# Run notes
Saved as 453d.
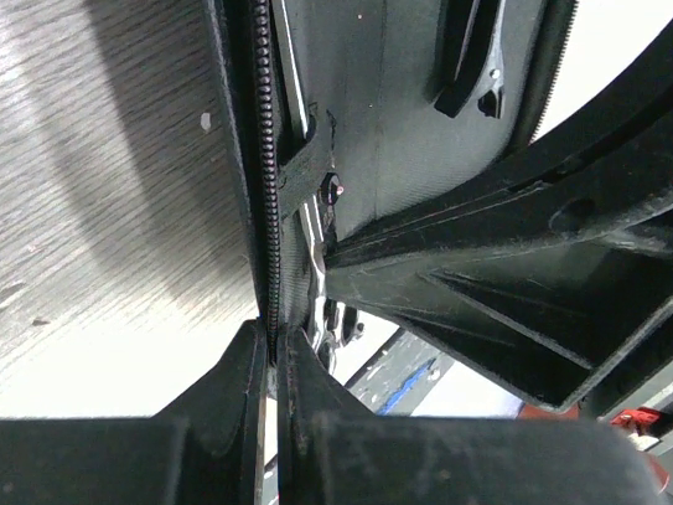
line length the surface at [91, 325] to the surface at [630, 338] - 13.9 centimetres.
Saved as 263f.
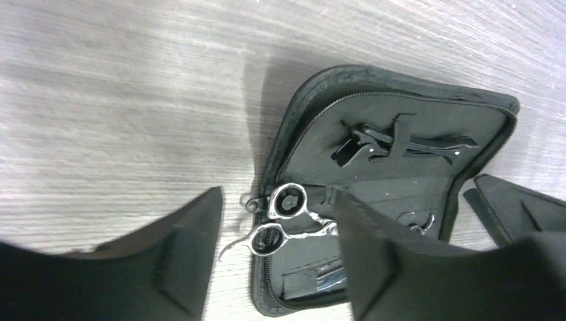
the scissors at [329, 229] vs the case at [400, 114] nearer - The case.
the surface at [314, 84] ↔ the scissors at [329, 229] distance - 11.6 centimetres.
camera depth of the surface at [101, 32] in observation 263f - 13.8 centimetres.
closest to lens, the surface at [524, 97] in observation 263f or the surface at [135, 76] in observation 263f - The surface at [135, 76] in observation 263f.
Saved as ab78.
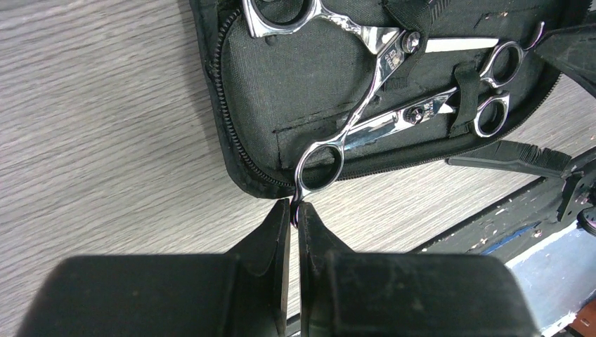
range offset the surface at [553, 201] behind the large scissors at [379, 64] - 17.9 centimetres.
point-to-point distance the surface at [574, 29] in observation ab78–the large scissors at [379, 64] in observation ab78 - 11.5 centimetres.
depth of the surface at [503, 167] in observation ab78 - 24.4 centimetres.
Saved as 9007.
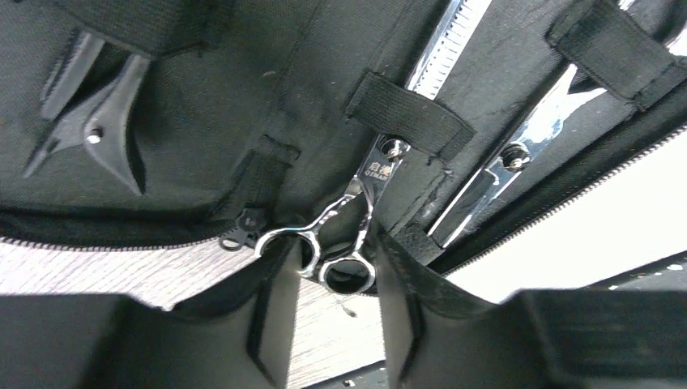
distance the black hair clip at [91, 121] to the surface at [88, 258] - 11.5 centimetres.
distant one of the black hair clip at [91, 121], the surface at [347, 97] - The surface at [347, 97].
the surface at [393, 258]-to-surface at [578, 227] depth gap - 4.4 centimetres.
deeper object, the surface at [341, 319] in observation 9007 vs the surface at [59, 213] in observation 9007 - The surface at [341, 319] in observation 9007.
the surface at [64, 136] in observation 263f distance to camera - 14.0 centimetres.
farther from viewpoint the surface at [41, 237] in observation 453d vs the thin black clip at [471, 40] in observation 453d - The thin black clip at [471, 40] in observation 453d.
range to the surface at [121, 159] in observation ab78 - 12.5 centimetres.
